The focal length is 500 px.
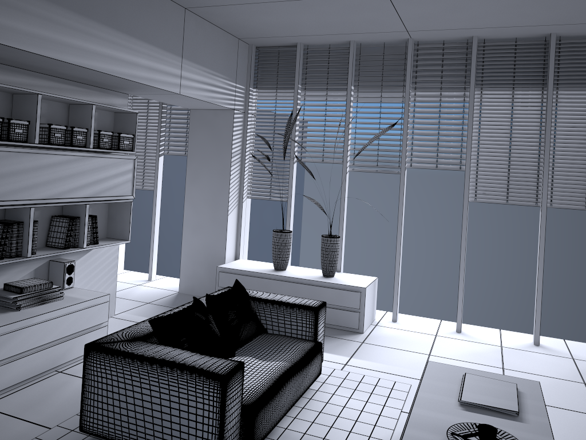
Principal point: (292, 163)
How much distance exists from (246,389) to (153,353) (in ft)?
1.88

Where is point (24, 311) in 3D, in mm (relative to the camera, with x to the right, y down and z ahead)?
(-1897, 1045, 3561)

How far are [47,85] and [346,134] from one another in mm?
3047

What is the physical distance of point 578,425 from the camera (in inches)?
130

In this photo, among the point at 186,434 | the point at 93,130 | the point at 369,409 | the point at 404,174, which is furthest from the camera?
the point at 404,174

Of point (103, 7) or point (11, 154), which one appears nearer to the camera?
point (11, 154)

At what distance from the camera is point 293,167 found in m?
5.90

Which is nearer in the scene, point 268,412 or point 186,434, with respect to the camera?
point 186,434

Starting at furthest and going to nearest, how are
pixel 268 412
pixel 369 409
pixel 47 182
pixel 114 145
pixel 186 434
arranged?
pixel 114 145
pixel 47 182
pixel 369 409
pixel 268 412
pixel 186 434

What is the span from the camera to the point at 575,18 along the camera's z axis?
14.7 feet

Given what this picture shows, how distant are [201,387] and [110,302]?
286cm

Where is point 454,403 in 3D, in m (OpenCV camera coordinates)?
(0.85, 1.26, 2.66)

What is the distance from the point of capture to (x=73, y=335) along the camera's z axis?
3.82m

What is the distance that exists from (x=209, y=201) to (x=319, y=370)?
2823 millimetres

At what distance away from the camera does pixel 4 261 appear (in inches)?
140

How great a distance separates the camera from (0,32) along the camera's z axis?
3.07 metres

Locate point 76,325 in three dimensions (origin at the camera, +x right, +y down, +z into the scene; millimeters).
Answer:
(-1633, 1218, 3814)

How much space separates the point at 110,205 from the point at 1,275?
121cm

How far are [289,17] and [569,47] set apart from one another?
2.89m

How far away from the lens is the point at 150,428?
8.48ft

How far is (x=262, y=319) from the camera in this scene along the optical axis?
3906mm

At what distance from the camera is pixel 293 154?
5.89 metres

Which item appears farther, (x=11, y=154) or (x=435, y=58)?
(x=435, y=58)
